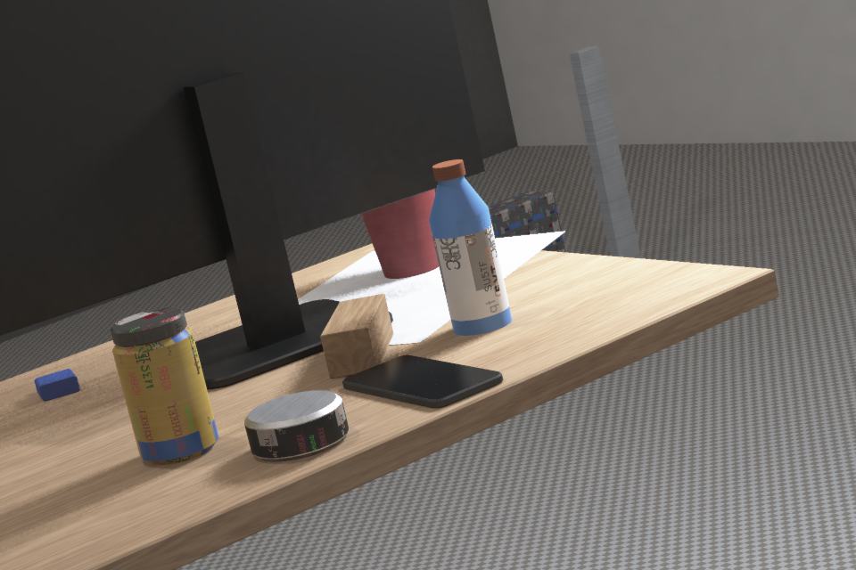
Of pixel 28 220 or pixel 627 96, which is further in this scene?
pixel 627 96

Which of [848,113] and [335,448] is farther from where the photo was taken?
[848,113]

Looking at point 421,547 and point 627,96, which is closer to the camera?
point 421,547

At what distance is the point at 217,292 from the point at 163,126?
3523 millimetres

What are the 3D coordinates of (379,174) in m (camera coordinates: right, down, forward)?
(-0.051, -0.116, 2.134)

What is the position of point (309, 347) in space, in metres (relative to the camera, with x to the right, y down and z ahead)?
(-0.116, 0.062, 2.016)

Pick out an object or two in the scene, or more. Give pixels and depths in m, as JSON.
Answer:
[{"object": "phone", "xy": [423, 381], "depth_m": 1.819}, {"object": "block", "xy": [357, 336], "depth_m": 1.907}]

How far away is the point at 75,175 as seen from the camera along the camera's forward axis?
1.96 metres

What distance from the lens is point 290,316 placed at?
6.768 feet

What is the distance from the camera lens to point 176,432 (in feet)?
5.76

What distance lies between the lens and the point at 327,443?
170.7 cm

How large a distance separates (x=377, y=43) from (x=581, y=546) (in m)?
1.29

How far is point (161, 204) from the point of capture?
6.584ft

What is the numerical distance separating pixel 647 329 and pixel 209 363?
1.473ft

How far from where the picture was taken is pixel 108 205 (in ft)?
6.49

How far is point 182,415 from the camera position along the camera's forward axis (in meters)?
1.76

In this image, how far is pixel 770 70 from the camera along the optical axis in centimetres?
576.2

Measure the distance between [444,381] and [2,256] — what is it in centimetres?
44.7
